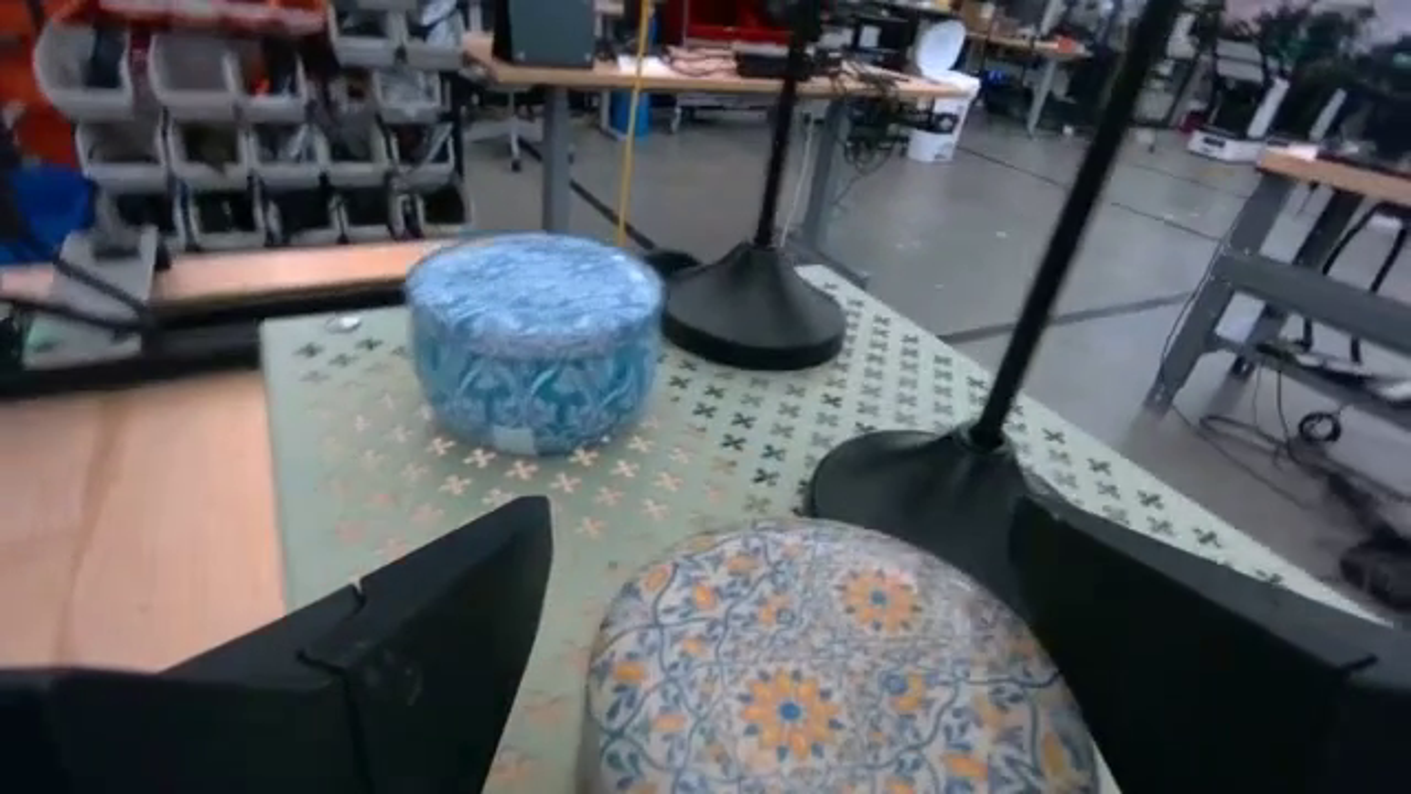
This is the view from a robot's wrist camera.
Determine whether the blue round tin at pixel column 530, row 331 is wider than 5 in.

No

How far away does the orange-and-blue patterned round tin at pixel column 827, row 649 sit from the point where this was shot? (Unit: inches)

3.4 in

